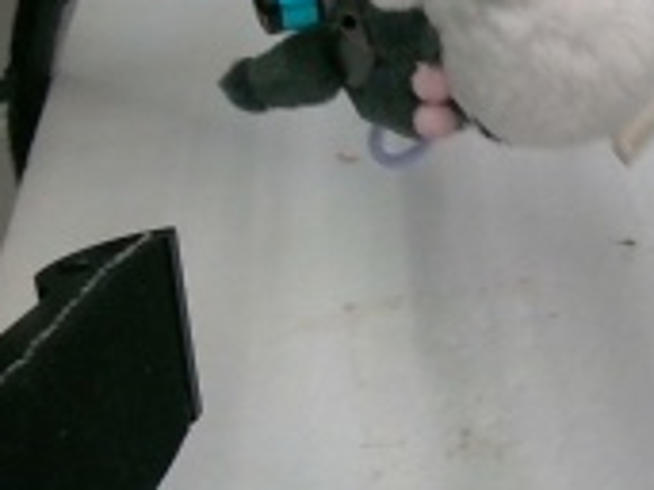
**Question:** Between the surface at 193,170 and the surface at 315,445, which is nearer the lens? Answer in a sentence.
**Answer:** Between the surface at 315,445 and the surface at 193,170, the one more in the foreground is the surface at 315,445.

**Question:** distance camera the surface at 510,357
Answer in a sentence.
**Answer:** From where the picture was taken, the surface at 510,357 is about 0.303m away.

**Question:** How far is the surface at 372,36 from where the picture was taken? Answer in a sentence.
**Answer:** The distance between the lens and the surface at 372,36 is 0.195m.

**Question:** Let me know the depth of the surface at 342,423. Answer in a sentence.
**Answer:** In camera coordinates, the surface at 342,423 has a depth of 0.294m.

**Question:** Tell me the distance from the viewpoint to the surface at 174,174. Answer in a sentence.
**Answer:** Relative to the camera, the surface at 174,174 sits at a depth of 0.402m.

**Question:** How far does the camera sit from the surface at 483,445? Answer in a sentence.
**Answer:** The distance between the lens and the surface at 483,445 is 0.280m.

